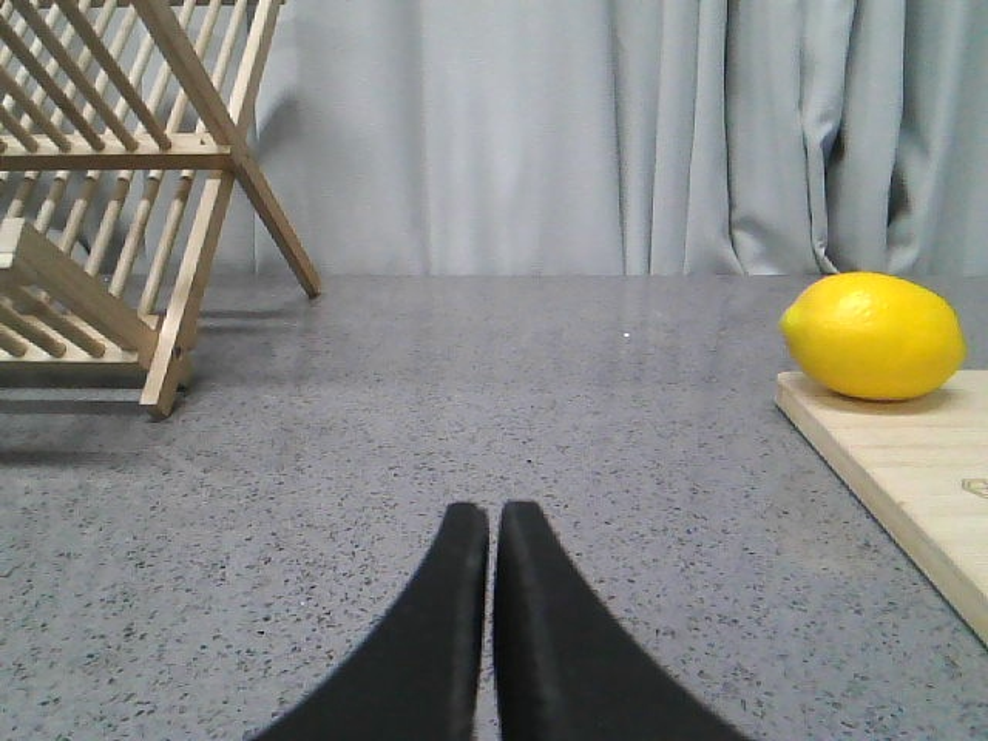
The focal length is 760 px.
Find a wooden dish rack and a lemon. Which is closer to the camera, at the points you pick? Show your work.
Wooden dish rack: at (128, 96), depth ≈ 45.5 cm
Lemon: at (872, 335), depth ≈ 36.5 cm
Compare the depths: 36.5 < 45.5
Closer to the camera: lemon
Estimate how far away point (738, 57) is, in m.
0.698
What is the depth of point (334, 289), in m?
0.718
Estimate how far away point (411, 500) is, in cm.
34.3
